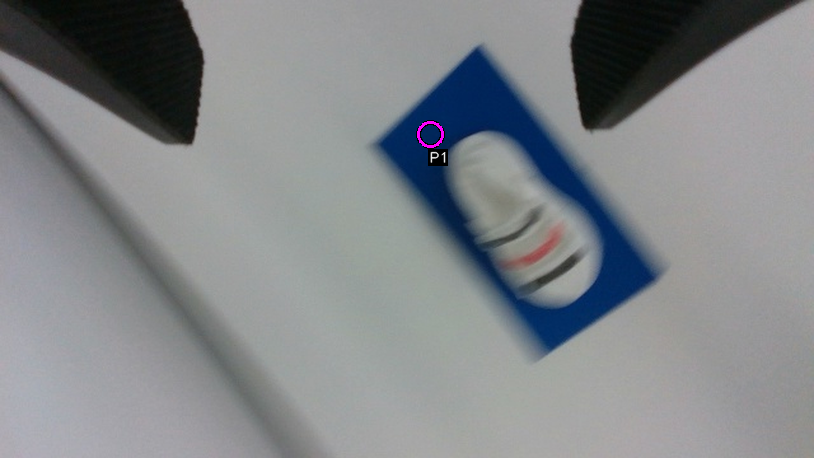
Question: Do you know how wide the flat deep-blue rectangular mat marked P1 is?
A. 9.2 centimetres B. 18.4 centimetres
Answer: A. 9.2 centimetres

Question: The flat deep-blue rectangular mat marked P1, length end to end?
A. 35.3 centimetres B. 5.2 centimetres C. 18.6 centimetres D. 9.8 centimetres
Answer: C. 18.6 centimetres

